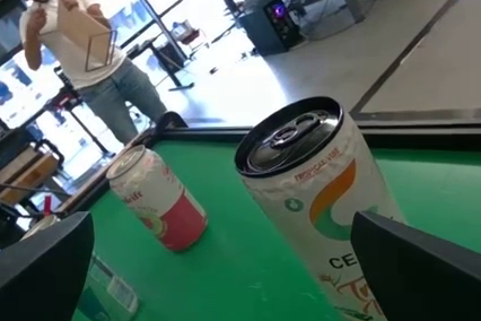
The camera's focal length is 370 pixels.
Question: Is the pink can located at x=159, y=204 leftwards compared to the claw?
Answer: yes

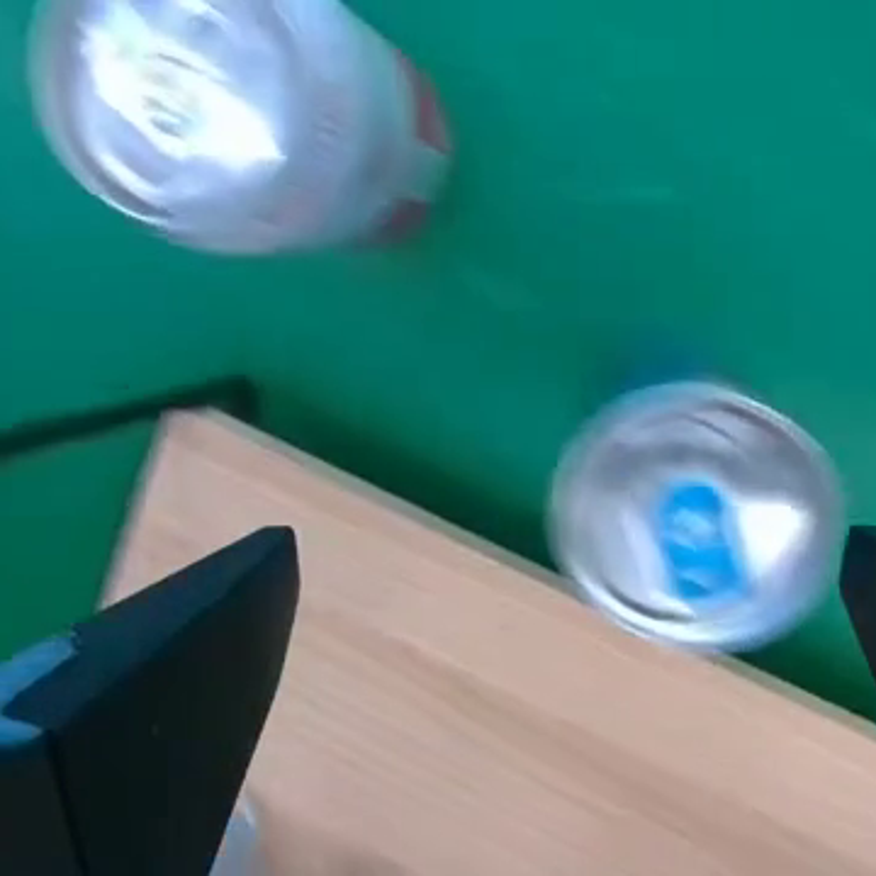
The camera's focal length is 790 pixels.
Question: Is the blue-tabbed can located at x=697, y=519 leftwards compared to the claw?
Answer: no

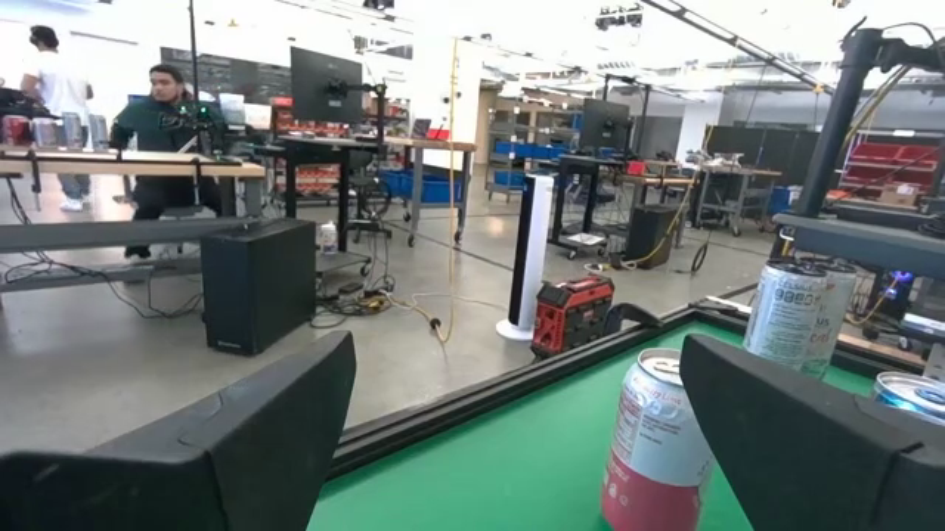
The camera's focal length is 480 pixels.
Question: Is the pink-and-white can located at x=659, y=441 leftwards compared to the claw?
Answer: no

